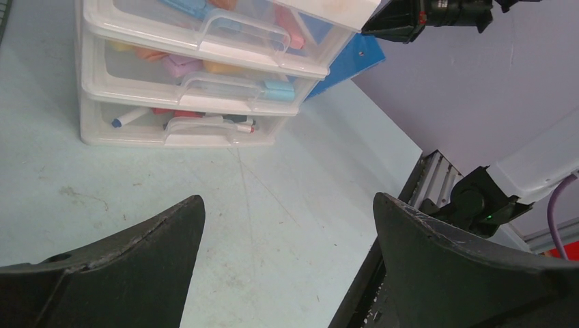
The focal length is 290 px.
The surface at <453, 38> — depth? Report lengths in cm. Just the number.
60

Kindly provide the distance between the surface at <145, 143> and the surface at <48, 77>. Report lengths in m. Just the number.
0.12

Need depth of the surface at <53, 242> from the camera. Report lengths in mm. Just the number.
233

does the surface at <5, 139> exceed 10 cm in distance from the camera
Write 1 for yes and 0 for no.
1

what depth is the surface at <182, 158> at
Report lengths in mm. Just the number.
340

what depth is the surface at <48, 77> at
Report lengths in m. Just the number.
0.31

